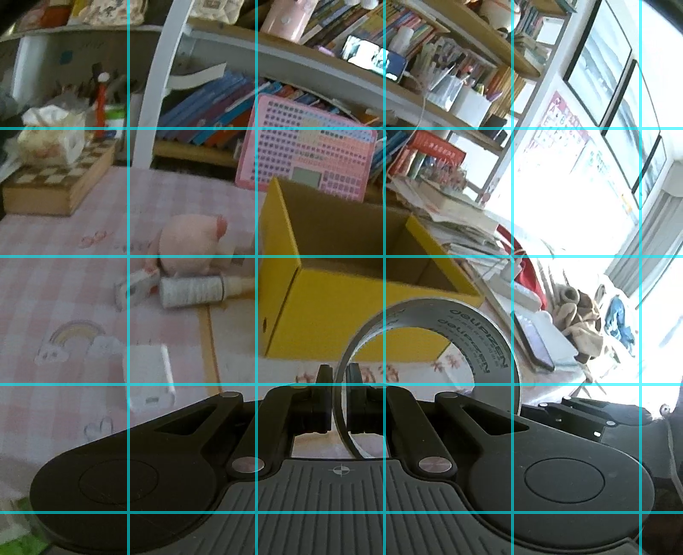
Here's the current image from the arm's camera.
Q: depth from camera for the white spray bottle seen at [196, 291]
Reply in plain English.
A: Roughly 320 mm.
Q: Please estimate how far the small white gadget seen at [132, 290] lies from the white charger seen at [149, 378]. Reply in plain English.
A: They're about 116 mm apart.
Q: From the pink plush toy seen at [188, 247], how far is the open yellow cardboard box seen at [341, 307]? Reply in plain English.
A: About 185 mm, straight-line.
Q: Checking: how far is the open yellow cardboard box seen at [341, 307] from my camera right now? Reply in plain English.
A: It's about 299 mm away.
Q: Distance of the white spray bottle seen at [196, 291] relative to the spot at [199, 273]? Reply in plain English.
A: Approximately 38 mm.
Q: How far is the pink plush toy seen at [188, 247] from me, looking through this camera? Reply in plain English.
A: I'd estimate 323 mm.
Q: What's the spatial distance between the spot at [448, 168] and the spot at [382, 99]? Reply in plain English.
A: My estimate is 296 mm.
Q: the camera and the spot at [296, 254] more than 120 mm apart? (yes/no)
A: yes
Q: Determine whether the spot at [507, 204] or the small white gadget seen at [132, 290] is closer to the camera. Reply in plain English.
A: Looks like the small white gadget seen at [132, 290].
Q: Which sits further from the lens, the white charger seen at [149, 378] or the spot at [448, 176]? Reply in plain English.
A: Looks like the spot at [448, 176].
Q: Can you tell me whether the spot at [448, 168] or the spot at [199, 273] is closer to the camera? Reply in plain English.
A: It's the spot at [199, 273].
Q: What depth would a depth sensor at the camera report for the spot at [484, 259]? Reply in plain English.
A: Around 787 mm.
